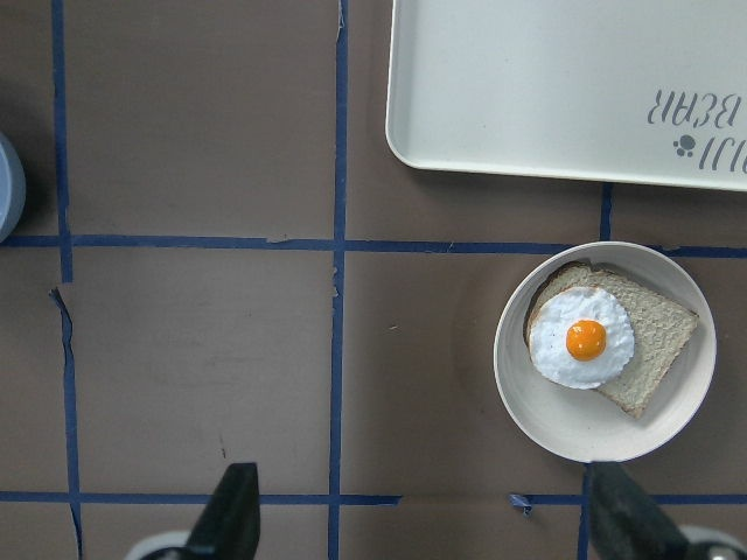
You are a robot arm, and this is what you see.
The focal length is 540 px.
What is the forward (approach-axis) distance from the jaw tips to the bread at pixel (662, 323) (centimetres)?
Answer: About 32.2 centimetres along the axis.
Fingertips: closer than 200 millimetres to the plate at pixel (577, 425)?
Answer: no
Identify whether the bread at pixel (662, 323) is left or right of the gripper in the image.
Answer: The bread at pixel (662, 323)? right.
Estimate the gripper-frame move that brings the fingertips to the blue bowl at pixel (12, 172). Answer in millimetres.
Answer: Move the gripper 303 millimetres left, 114 millimetres up and 279 millimetres forward.
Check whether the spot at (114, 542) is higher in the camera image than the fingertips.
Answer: No.
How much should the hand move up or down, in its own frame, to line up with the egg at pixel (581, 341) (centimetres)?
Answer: For the arm to point straight at the egg at pixel (581, 341), its up/down shift in the gripper frame is 2.8 centimetres down.
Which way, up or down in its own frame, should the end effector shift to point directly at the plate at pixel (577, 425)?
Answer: In the end effector's frame, the vertical direction toward the plate at pixel (577, 425) is down.
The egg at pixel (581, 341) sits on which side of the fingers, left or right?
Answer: Right, I think.
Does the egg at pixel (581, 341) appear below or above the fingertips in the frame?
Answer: The egg at pixel (581, 341) appears above the fingertips in the frame.
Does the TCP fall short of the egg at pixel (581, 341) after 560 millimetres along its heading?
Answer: no
